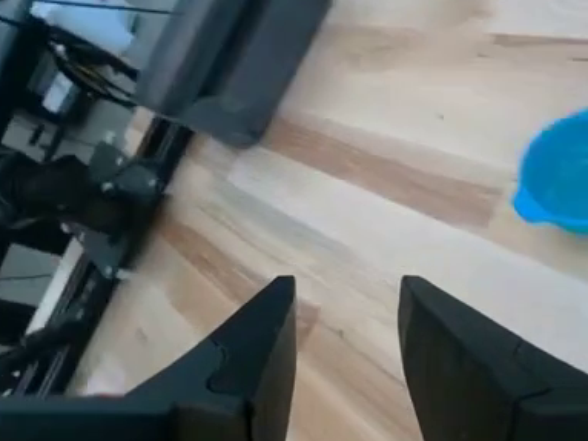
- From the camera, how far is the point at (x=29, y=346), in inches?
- 21.2 in from the camera.
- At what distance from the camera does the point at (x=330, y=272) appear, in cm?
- About 36.2 cm.
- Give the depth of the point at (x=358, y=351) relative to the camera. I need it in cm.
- Close to 32.4 cm.
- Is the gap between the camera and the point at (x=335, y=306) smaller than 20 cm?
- No
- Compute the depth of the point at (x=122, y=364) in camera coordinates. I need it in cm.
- Looks like 51.4 cm.
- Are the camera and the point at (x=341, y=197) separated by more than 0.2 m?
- Yes
